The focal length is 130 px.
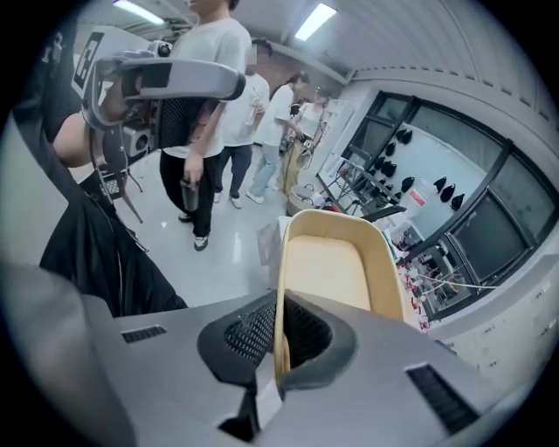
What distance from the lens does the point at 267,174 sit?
70.65 inches

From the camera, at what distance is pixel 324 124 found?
5.184 feet

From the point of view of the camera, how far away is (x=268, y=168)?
5.710 feet

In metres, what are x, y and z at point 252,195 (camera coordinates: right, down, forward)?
(-0.454, -0.491, 2.050)

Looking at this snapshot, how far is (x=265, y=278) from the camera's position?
1270 mm

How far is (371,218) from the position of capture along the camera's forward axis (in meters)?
1.06

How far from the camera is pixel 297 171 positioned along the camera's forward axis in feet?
6.93

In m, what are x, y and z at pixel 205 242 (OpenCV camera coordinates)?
(-0.783, 0.170, 1.255)

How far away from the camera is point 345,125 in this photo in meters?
2.90

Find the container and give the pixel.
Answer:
(327, 271)

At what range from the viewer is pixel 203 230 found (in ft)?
3.95
